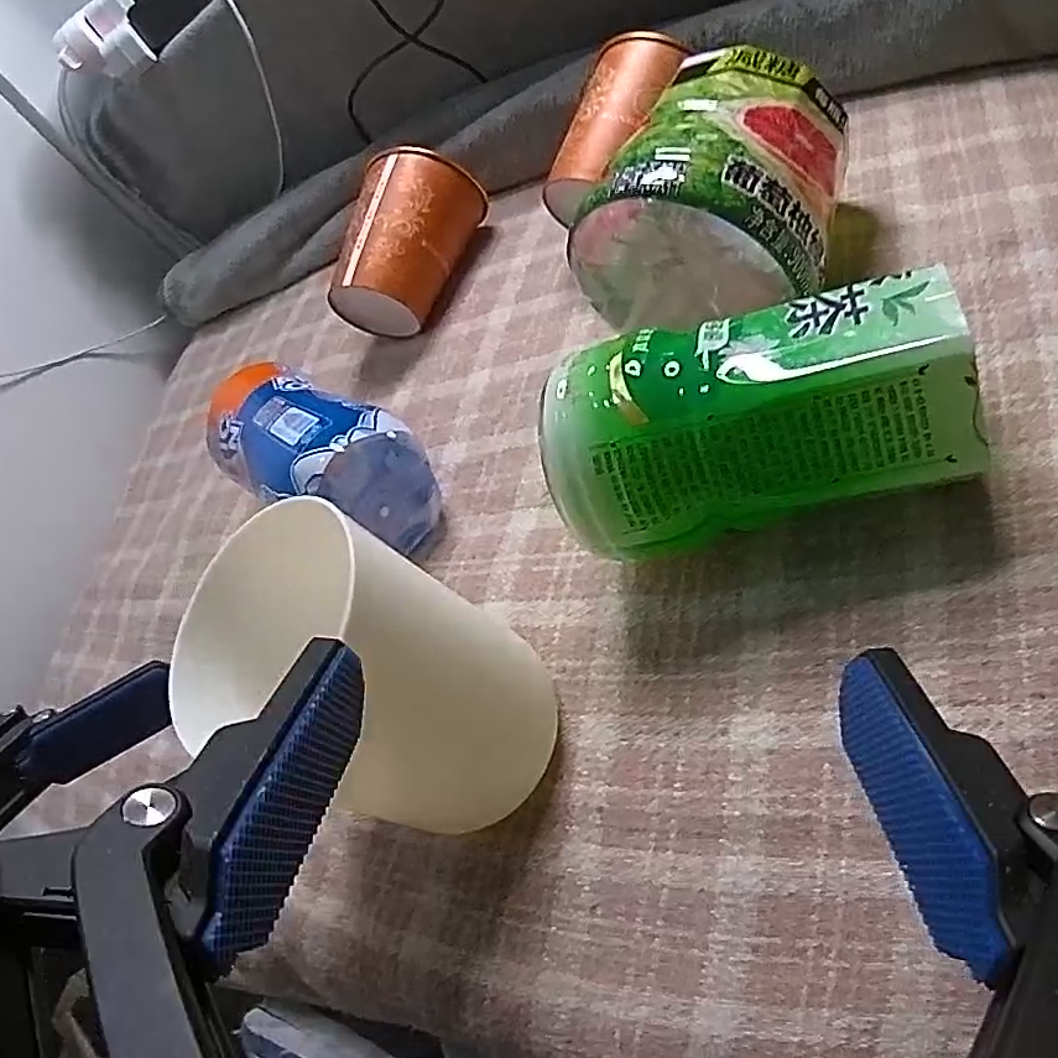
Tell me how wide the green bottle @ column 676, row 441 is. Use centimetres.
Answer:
5.2
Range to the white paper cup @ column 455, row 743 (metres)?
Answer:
0.179
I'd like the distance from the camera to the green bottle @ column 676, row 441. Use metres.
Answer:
0.188
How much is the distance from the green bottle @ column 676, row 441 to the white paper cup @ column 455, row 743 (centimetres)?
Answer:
9.3
